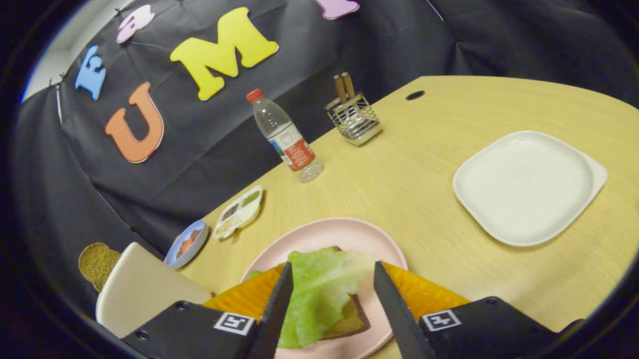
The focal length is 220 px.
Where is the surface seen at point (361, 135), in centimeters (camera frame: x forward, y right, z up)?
(44.8, 8.8, 10.6)

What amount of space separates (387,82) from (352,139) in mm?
497

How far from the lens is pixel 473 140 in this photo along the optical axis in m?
0.259

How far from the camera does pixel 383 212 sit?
0.262m

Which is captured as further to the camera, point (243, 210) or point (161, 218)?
point (161, 218)

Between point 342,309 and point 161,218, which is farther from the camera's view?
point 161,218

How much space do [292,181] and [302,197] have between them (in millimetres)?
100

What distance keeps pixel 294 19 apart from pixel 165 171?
848 millimetres

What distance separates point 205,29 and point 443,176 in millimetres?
949

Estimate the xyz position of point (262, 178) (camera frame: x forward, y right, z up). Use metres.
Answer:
(0.678, -0.182, 0.002)

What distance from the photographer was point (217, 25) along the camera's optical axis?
54.7cm

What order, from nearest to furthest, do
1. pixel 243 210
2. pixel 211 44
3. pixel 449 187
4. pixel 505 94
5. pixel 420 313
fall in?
pixel 420 313
pixel 449 187
pixel 505 94
pixel 243 210
pixel 211 44

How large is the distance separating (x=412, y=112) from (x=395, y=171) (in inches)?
9.92

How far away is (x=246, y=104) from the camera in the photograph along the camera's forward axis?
2.343ft

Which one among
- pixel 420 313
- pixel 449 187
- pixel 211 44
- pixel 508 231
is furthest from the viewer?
pixel 211 44

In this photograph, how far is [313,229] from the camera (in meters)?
0.271

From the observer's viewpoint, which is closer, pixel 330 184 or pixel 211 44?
pixel 330 184

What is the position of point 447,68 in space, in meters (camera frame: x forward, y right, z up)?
(0.723, 0.564, 0.568)

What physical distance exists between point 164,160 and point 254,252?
26.61 inches

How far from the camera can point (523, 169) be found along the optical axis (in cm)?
15.8

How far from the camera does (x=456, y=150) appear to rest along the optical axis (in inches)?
10.56

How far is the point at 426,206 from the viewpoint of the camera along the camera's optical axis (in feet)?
0.743

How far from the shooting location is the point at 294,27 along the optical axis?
60.9 cm
